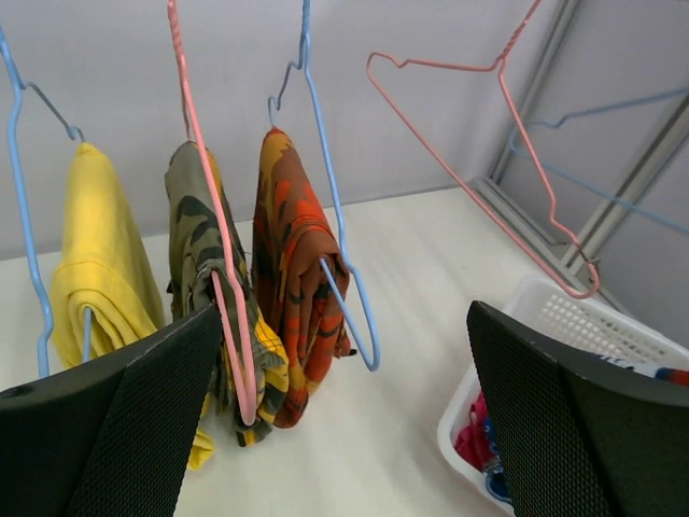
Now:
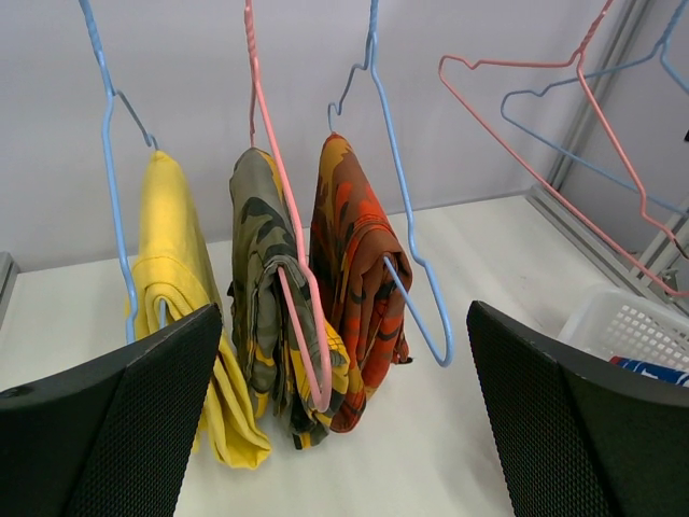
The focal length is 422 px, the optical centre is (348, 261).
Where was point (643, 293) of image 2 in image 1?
[570, 281]
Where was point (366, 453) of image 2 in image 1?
[311, 446]
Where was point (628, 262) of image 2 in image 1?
[558, 252]
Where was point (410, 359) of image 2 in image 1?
[353, 350]
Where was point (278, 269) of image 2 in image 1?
[211, 273]
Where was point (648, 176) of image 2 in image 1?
[577, 171]
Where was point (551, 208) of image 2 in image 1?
[490, 200]
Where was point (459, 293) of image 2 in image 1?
[402, 284]
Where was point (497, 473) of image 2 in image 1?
[436, 457]
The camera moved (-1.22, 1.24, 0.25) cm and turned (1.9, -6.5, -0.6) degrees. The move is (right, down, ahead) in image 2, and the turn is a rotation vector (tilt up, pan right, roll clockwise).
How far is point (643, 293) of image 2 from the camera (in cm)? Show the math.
Same point in image 1: (570, 281)
Lens distortion: small
With the camera's turn undone = (570, 281) rotated by (-1.9, 6.5, 0.6) degrees = (636, 300)
Shift in x = 636 - 643 = -7 px, too small to triangulate
Depth ≈ 70.7 cm
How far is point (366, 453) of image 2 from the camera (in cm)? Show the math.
Same point in image 1: (311, 446)
Lens distortion: small
With the camera's turn undone = (311, 446) rotated by (-1.9, 6.5, 0.6) degrees = (357, 462)
Shift in x = 357 - 366 = -9 px, too small to triangulate
Depth ≈ 51.6 cm
